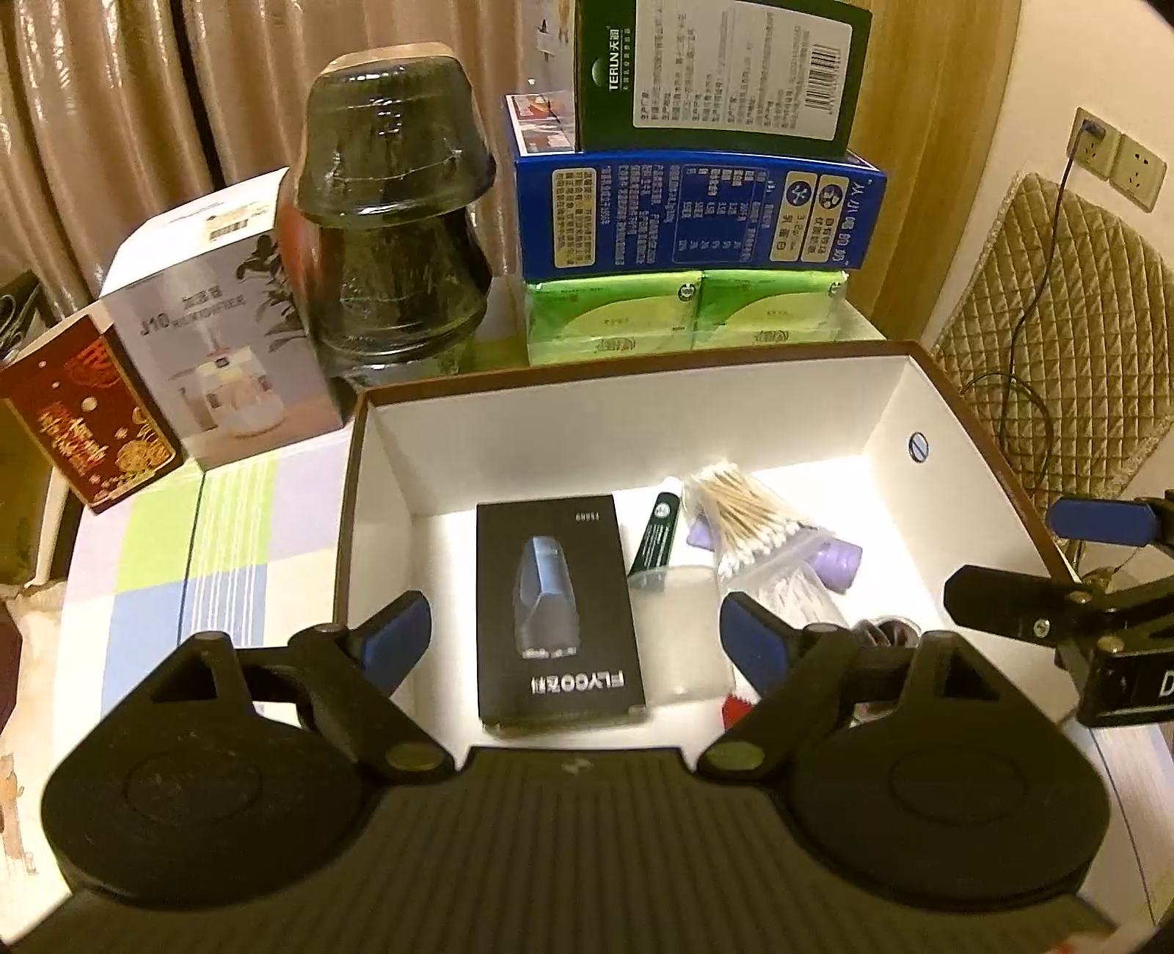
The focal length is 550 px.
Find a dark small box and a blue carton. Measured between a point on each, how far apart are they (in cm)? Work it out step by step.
Dark small box: at (556, 637), depth ≈ 25.8 cm
Blue carton: at (625, 210), depth ≈ 33.4 cm
Difference across the image ≈ 25.7 cm
Depth difference = 33.4 - 25.8 = 7.6 cm
Total distance = √(difference across the image² + depth difference²) = √(25.7² + 7.6²) = 26.8 cm
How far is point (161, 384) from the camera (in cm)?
30.6
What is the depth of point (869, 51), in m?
0.434
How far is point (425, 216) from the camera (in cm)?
27.7
